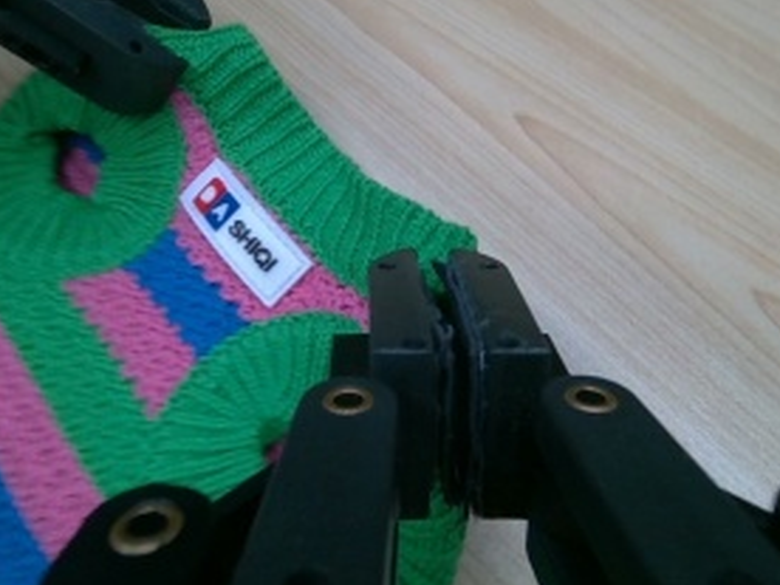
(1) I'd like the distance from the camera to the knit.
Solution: Close to 12.4 cm.
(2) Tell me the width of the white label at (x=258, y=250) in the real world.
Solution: My estimate is 1.3 cm.
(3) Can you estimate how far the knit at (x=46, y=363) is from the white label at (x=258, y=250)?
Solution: I'd say 4.8 cm.
